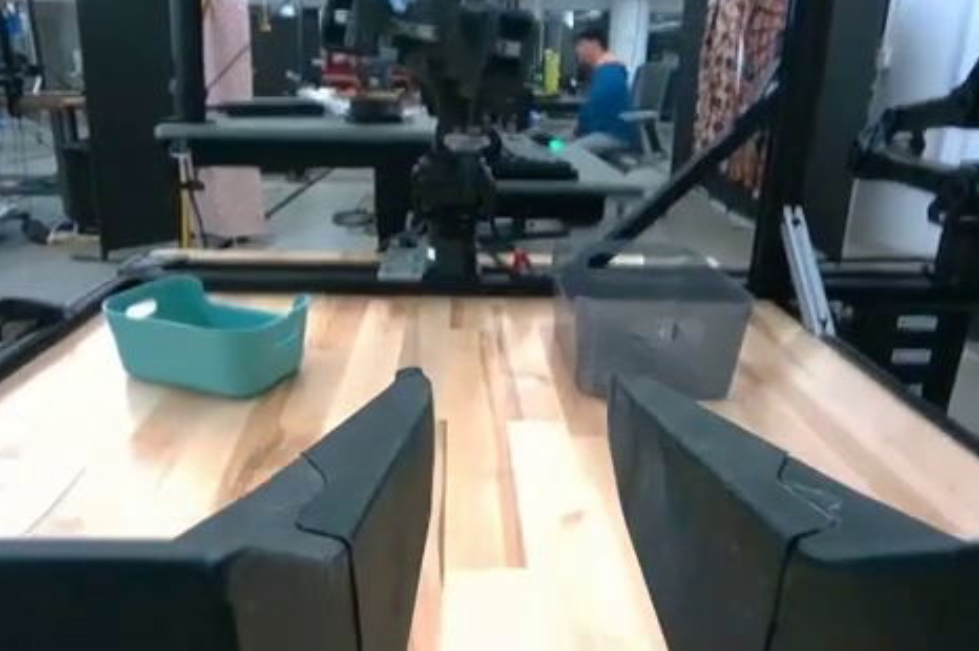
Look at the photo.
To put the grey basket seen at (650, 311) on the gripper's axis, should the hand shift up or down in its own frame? down
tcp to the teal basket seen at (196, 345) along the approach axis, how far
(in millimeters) 362 mm
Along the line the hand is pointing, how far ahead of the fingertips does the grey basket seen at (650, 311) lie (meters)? 0.374 m
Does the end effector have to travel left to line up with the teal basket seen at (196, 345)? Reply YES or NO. YES
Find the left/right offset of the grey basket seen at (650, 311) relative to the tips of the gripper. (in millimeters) right: 129 mm
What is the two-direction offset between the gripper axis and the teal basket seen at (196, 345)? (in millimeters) left: 209 mm, down: 163 mm
